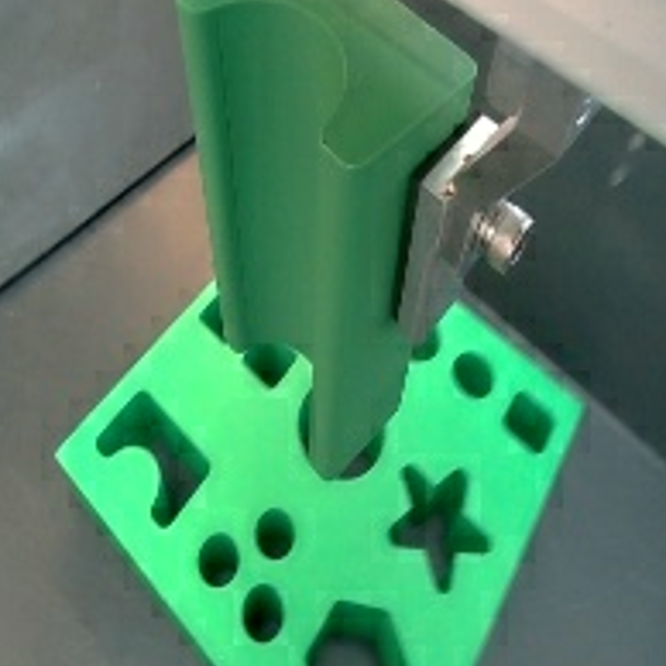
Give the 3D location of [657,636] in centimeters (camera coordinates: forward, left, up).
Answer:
(33.9, -19.8, -13.9)

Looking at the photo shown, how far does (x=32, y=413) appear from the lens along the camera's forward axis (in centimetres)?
36.3

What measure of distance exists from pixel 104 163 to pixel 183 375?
0.201 metres

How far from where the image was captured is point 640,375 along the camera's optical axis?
1.246ft

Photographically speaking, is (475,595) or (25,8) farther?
(25,8)

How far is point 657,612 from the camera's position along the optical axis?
0.345m

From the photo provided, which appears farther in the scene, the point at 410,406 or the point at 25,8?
the point at 25,8

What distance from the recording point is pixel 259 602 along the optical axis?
292 millimetres

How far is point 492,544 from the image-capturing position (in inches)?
11.89

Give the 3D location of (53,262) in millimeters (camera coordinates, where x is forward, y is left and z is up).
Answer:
(420, 227, 43)

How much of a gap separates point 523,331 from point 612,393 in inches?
2.75

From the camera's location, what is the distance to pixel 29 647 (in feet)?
0.986

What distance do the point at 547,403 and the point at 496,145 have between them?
274mm

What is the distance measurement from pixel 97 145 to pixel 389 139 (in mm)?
413

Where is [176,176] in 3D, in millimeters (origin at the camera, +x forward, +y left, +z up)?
(473, 141, 106)

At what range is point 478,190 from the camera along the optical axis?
0.105 m

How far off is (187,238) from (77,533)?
0.195 meters

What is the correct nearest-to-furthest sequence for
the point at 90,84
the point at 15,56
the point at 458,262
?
the point at 458,262, the point at 15,56, the point at 90,84

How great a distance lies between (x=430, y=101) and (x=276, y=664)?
0.230 m

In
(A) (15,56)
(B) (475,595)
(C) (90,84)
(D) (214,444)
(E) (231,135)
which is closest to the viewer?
(E) (231,135)

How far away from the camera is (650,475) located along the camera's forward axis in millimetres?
388

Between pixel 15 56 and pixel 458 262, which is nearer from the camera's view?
pixel 458 262

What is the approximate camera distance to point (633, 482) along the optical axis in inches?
15.09
